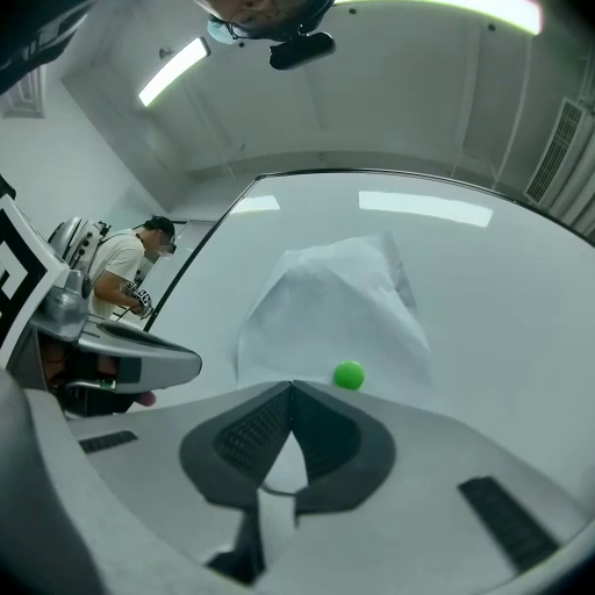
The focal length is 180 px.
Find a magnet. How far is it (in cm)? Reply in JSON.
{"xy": [349, 374], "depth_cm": 15.2}
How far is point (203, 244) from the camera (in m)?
0.35
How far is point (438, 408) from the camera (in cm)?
11.7
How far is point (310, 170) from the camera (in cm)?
38.5
